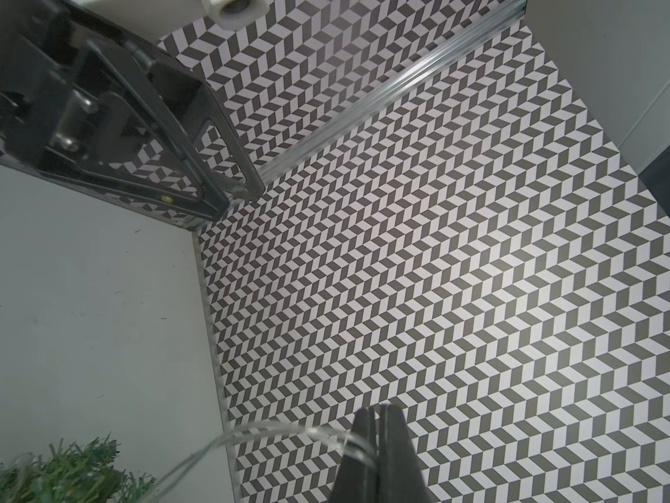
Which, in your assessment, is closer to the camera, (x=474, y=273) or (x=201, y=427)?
(x=474, y=273)

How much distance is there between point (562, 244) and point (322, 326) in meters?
0.461

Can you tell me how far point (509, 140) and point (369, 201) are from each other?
0.960 ft

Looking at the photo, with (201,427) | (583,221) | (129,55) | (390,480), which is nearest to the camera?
(390,480)

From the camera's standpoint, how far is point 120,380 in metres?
0.531

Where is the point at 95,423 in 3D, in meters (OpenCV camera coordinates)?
(-0.381, 0.257, 0.475)

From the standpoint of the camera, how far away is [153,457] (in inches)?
20.61

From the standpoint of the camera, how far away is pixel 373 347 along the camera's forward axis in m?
0.533

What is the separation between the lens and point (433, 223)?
54.7 cm

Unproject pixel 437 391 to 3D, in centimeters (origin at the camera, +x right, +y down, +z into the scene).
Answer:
(18.1, 22.8, 47.2)

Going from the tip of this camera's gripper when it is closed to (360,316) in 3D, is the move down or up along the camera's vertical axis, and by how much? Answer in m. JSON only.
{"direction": "down", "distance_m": 0.069}

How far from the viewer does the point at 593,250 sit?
0.429m

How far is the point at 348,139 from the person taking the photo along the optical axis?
0.676 meters

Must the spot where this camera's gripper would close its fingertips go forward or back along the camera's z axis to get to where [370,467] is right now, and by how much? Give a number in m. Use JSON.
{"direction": "back", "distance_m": 0.030}

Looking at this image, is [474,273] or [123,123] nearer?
[123,123]

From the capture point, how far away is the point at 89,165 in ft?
0.508

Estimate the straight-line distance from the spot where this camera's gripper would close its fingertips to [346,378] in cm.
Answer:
48.0

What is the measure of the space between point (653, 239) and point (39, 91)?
68.2 cm

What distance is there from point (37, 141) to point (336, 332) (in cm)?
49.4

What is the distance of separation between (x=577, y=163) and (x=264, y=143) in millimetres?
640

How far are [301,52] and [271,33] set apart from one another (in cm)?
6.0

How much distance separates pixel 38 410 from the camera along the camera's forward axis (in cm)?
42.9

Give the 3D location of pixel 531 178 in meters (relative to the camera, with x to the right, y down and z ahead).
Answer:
(0.362, -0.124, 0.492)

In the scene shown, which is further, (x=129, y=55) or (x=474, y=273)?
(x=474, y=273)

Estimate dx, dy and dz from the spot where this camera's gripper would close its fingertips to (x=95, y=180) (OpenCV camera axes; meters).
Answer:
(-0.132, -0.088, 0.065)

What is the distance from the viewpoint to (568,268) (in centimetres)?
43.9

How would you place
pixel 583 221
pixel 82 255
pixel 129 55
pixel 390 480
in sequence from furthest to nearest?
pixel 82 255 > pixel 583 221 > pixel 129 55 > pixel 390 480
